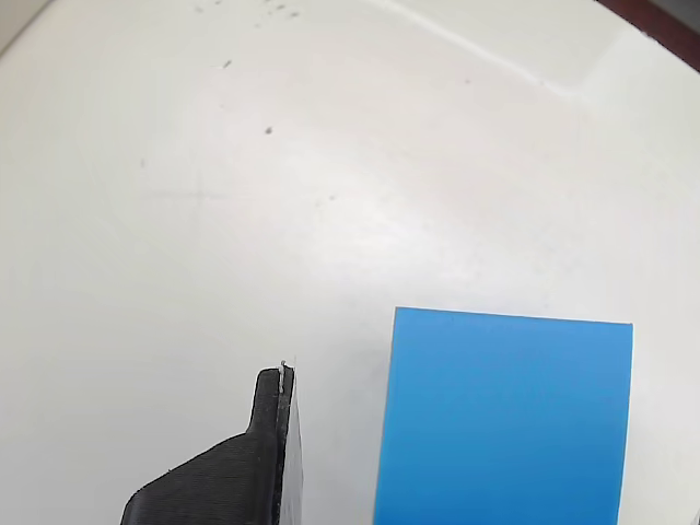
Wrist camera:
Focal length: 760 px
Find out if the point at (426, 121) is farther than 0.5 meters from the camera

no

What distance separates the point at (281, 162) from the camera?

0.229 meters

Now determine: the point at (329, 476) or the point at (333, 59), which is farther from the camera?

the point at (333, 59)

